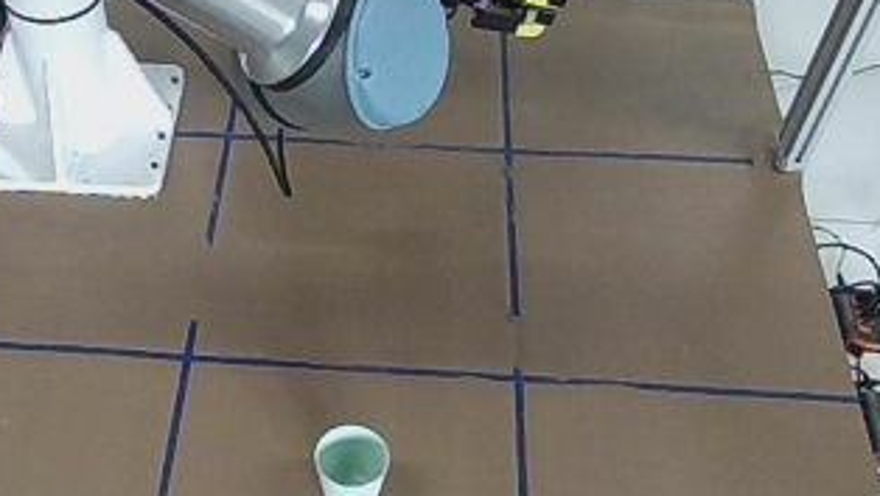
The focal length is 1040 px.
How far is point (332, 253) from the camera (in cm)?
135.1
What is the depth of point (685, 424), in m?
1.200
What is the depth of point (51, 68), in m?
1.324
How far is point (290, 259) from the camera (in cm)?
134.9
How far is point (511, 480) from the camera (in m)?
1.158
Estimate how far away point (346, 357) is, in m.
1.256
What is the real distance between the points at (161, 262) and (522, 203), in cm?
49.2
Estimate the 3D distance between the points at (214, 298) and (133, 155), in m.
0.279
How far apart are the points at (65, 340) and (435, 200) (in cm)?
52.6
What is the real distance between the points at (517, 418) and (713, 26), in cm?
84.1
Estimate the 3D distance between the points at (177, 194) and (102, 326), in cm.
24.2
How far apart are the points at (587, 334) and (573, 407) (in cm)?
11.4
